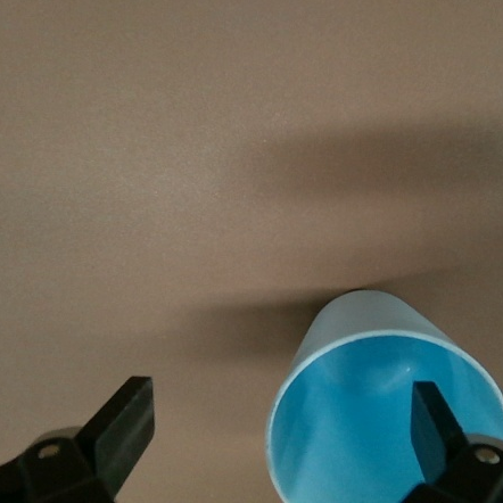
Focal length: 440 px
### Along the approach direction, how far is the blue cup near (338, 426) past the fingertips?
Looks like 1.1 in.

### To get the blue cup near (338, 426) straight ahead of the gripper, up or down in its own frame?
It's down.

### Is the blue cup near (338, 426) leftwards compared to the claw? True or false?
false

